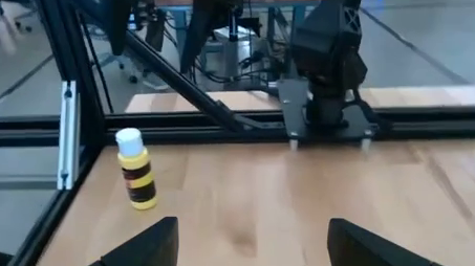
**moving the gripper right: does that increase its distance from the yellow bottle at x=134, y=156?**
yes

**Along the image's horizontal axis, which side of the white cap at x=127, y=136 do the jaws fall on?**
right

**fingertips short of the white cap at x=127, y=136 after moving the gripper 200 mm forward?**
yes

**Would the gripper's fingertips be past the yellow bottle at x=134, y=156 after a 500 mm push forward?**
yes

